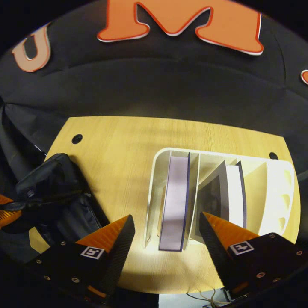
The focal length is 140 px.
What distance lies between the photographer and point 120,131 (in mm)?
513

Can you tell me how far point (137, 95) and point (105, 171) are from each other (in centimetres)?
29.6

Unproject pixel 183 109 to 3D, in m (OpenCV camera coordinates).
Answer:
(0.100, -0.178, 0.449)

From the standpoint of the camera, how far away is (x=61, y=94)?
1.253 feet

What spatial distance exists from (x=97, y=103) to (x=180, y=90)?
307 mm

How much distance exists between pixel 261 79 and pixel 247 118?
0.726 ft

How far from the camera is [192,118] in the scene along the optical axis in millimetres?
503

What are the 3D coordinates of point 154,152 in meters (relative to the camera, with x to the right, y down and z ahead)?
(0.001, -0.006, 0.454)

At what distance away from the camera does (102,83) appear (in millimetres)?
345

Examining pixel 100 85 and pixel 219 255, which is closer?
pixel 219 255

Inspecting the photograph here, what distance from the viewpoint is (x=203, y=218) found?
13.4cm

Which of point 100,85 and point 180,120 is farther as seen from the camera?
point 180,120

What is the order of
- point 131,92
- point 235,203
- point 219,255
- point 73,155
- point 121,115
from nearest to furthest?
point 219,255, point 235,203, point 131,92, point 73,155, point 121,115

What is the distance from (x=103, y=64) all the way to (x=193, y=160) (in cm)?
34.9

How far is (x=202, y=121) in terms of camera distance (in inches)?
19.91

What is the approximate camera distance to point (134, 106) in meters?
0.468

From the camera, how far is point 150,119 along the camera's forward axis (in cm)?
53.6

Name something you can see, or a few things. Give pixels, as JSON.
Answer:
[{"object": "purple-edged book", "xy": [175, 201]}, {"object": "bookshelf", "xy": [284, 188]}]
